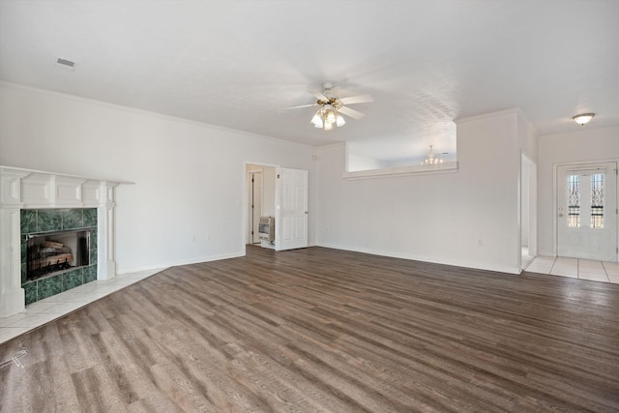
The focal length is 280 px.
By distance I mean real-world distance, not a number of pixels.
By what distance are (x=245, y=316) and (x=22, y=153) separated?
390cm

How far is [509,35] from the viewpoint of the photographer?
2693mm

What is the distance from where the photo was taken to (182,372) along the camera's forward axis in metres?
2.04

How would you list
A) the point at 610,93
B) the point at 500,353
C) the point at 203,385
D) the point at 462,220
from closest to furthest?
the point at 203,385 < the point at 500,353 < the point at 610,93 < the point at 462,220

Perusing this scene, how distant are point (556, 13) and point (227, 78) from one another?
344cm

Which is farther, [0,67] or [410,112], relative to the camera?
[410,112]

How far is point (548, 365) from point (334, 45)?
3.37 metres

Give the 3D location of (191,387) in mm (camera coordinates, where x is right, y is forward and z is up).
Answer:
(-795, 1879, -1214)

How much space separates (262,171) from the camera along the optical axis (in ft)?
28.4

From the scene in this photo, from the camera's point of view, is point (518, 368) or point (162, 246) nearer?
point (518, 368)

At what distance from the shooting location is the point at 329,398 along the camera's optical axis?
178 cm

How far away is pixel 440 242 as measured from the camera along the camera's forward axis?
585 centimetres

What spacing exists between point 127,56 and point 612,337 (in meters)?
5.68

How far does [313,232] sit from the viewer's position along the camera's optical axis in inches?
326

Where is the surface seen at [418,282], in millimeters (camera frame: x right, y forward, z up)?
(1699, 4371, -1193)

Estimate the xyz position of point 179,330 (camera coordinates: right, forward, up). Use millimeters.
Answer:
(-1262, 2715, -1201)

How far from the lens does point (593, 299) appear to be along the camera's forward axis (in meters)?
3.62

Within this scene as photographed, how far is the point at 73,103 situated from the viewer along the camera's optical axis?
4.32m

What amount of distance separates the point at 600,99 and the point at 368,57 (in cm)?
395

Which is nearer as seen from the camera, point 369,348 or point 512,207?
point 369,348

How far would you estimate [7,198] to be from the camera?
3129 millimetres

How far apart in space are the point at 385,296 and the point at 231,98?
3698 millimetres

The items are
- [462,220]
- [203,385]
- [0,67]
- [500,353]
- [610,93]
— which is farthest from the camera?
[462,220]
